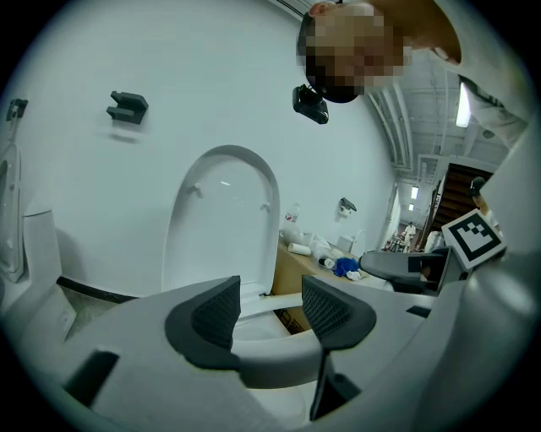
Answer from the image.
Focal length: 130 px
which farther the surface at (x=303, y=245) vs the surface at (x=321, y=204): the surface at (x=321, y=204)
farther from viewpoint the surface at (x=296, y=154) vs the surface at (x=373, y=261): the surface at (x=296, y=154)
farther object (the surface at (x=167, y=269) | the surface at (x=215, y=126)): the surface at (x=215, y=126)
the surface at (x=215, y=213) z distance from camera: 37.9 centimeters
